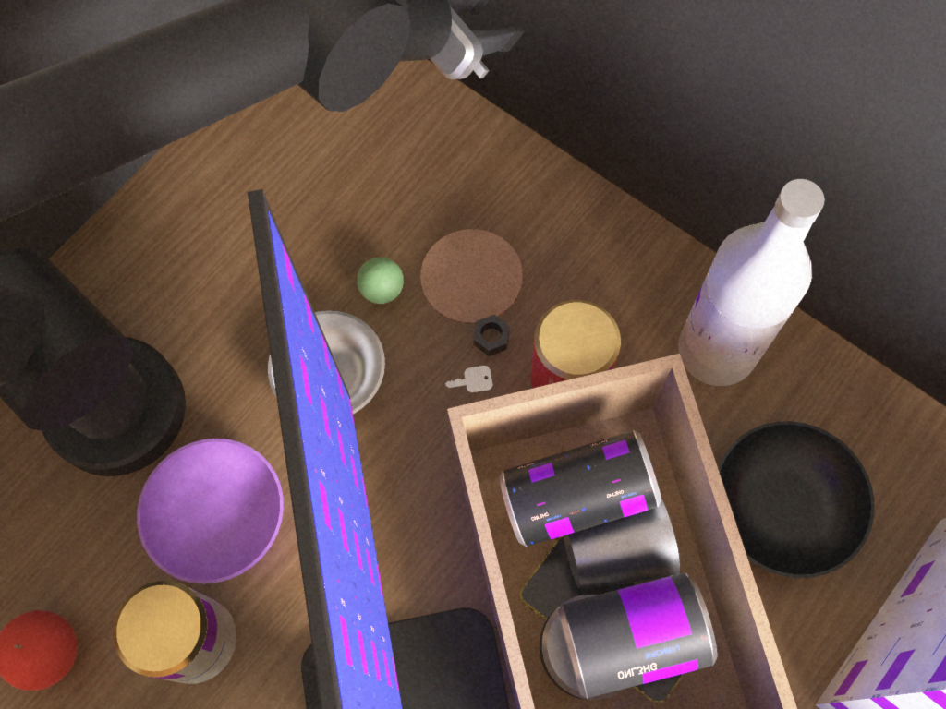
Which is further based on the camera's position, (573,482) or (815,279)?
(815,279)

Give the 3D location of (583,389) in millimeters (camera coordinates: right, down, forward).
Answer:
(92, 29, 890)

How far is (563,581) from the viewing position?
941 mm

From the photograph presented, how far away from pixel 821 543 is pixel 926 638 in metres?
0.199

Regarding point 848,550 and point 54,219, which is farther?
point 54,219

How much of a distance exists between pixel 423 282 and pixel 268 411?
195 mm

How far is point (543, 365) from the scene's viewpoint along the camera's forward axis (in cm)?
91.1

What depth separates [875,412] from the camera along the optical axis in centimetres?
99.9

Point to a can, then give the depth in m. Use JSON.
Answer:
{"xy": [579, 488], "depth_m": 0.858}

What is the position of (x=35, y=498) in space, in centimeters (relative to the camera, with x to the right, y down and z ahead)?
(-40.4, 13.3, 98.8)

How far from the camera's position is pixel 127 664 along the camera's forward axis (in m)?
0.831

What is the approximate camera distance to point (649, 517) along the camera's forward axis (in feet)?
2.921

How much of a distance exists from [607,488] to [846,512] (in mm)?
248

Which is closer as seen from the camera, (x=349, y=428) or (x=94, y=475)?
(x=349, y=428)

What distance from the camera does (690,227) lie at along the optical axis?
120.4 centimetres

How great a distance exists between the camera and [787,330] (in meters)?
1.029

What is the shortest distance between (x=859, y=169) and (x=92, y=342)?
0.650 metres

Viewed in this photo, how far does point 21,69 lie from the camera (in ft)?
2.910
